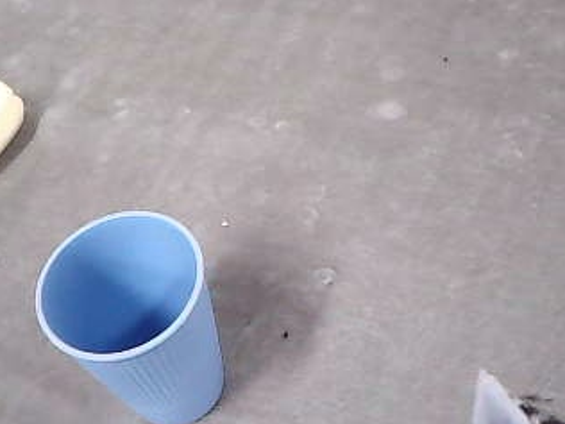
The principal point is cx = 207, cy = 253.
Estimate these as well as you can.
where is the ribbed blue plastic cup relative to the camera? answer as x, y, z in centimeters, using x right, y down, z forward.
(-4.5, 2.8, 43.6)

